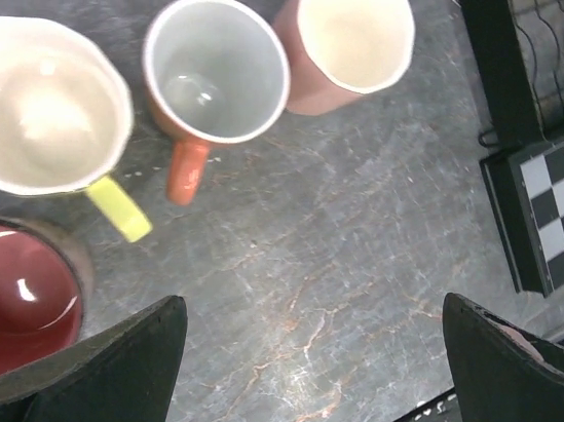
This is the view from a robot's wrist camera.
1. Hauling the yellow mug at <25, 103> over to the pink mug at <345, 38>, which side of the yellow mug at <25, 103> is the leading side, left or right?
Right
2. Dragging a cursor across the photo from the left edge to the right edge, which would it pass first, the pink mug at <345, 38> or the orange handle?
The orange handle
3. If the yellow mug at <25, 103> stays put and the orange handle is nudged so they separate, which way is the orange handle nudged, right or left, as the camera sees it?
Right
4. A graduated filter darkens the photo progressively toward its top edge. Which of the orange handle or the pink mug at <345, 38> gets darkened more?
The pink mug
